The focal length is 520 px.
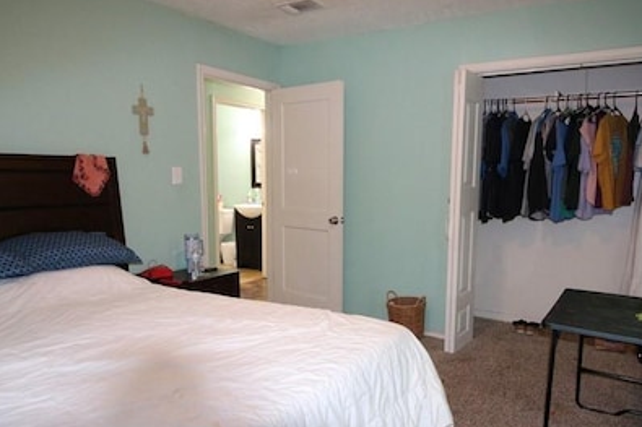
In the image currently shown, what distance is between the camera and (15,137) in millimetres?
2762

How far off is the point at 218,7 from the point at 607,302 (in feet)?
9.35

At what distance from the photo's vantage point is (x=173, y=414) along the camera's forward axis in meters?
1.29

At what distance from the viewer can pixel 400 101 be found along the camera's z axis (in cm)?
380

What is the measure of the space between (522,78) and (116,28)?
9.47ft

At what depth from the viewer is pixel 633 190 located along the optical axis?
3419 millimetres

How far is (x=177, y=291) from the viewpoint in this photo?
259 cm

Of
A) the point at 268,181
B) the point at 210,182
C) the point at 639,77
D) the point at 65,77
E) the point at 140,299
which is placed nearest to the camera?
the point at 140,299

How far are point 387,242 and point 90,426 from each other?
9.61 feet

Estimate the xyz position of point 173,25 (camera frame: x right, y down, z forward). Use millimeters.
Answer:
(-940, -1208, 3485)

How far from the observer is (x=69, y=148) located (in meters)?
2.99

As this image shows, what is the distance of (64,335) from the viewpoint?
1899 millimetres

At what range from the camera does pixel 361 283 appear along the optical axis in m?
4.13

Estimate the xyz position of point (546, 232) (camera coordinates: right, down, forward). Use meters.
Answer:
(1.80, 0.16, 3.96)

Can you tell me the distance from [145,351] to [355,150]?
2657 mm

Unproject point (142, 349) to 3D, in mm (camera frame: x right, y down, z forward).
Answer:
(-587, 455, 1738)

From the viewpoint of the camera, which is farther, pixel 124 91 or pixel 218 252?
pixel 218 252

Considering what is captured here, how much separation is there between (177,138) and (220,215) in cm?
249

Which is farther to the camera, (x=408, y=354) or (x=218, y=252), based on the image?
(x=218, y=252)

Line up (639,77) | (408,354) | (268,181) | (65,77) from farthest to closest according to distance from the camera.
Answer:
1. (268,181)
2. (639,77)
3. (65,77)
4. (408,354)

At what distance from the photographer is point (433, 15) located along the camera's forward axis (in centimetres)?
345

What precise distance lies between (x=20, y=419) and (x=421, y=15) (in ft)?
10.4
